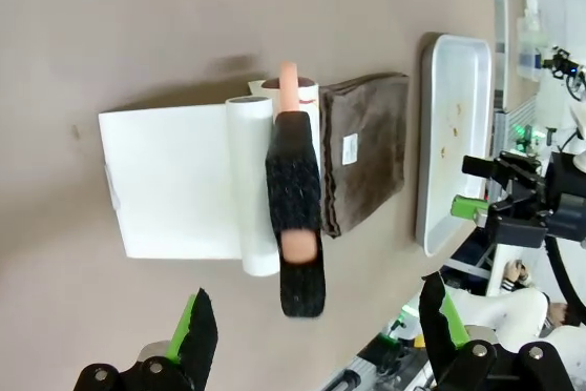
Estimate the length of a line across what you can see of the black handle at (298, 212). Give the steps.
Physical span ≈ 2.0 cm
Opposite edges: (270, 215), (321, 210)
Span in the image = √((321 − 270)² + (215 − 210)²) = 51 px
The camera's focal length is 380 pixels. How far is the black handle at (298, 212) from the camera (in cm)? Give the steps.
Depth = focal length × physical span ÷ span in the image = 380 × 2.0 ÷ 51 = 14.9 cm
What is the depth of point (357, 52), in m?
0.397
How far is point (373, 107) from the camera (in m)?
0.419
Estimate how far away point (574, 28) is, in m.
2.425
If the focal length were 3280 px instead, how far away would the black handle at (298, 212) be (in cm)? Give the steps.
Depth = focal length × physical span ÷ span in the image = 3280 × 2.0 ÷ 51 = 128.6 cm
